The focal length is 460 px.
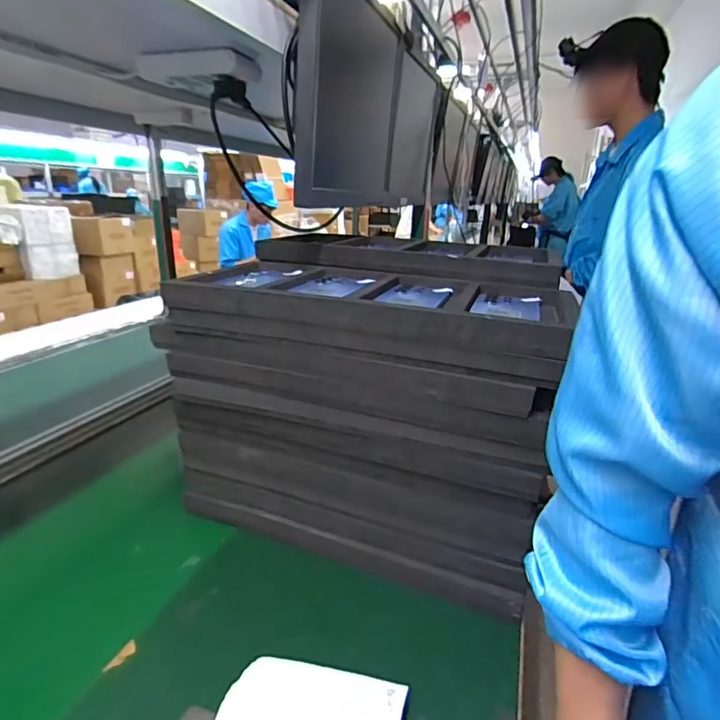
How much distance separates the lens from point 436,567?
0.565 meters

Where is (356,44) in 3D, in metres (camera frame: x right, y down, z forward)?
(-0.007, -0.598, 0.880)

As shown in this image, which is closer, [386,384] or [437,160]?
[386,384]

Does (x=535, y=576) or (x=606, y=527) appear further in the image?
(x=535, y=576)

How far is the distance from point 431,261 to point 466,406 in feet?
0.936

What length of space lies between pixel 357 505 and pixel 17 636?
2.517 feet

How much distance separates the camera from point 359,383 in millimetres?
526

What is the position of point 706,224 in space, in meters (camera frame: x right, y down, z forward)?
(0.196, -0.077, 0.262)

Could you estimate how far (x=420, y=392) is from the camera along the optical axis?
494 millimetres

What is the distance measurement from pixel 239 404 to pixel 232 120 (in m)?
1.277

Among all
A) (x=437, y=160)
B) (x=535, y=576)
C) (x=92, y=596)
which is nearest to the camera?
(x=535, y=576)

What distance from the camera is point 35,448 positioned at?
2.744 ft

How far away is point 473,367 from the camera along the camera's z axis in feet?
1.568

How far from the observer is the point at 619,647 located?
35.4 cm

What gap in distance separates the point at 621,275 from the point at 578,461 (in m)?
0.140

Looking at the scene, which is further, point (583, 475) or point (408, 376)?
point (408, 376)

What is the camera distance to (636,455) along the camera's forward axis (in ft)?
1.054

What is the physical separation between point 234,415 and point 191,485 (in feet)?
0.477

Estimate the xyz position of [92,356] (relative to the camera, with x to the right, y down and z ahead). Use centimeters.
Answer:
(-81.7, -1.1, 141.8)

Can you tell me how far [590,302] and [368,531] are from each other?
38.4 cm

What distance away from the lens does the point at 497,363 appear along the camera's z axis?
47.0 centimetres

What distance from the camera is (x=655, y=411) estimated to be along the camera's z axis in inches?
12.69

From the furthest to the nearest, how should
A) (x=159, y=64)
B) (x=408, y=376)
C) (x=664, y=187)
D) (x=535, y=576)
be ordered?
1. (x=159, y=64)
2. (x=408, y=376)
3. (x=535, y=576)
4. (x=664, y=187)
